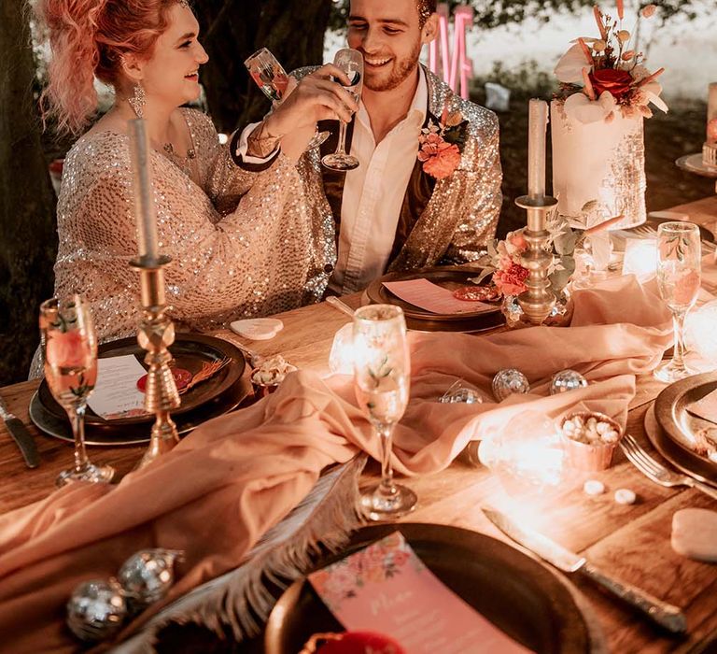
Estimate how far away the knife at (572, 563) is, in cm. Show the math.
Opposite edges: (482, 512), (686, 627)
Actual span across the line of sight ≈ 27.0 cm
Apparent span = √((686 - 482)² + (627 - 512)²) = 234 px
Focal length ≈ 850 px
Distance from the camera = focal length · actual span / apparent span = 850 · 27.0 / 234 = 98.1 cm
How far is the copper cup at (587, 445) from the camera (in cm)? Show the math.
Opposite edges: (561, 432), (622, 432)
Actual span across the line of sight ≈ 8.6 cm
Apparent span = 622 - 561 = 61 px
Distance from the camera = focal length · actual span / apparent span = 850 · 8.6 / 61 = 119.8 cm
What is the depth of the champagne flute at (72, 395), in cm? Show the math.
Opposite edges: (65, 297), (88, 482)
Actual span across the line of sight ≈ 24.8 cm
Apparent span = √((88 - 65)² + (482 - 297)²) = 186 px
Distance from the camera = focal length · actual span / apparent span = 850 · 24.8 / 186 = 113.3 cm
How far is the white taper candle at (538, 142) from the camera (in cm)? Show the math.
Opposite edges: (538, 99), (536, 196)
Actual span across the line of sight ≈ 16.2 cm
Apparent span = √((538 - 536)² + (196 - 99)²) = 97 px
Distance from the camera = focal length · actual span / apparent span = 850 · 16.2 / 97 = 142.0 cm
